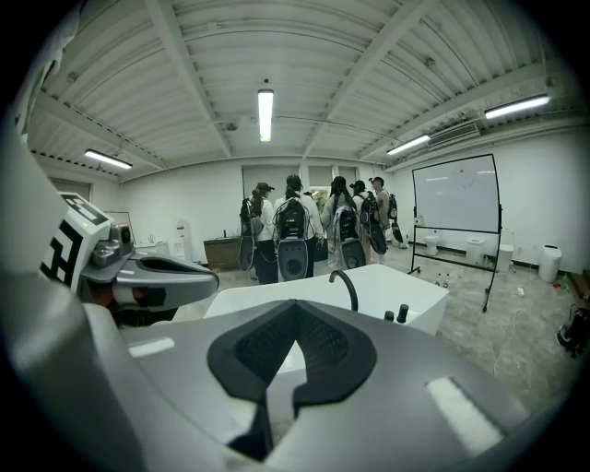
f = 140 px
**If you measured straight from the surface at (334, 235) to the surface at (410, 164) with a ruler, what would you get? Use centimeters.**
360.4

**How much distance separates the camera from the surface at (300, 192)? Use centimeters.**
149.0

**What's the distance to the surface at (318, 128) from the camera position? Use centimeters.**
218.9

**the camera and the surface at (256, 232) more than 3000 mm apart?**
Nope

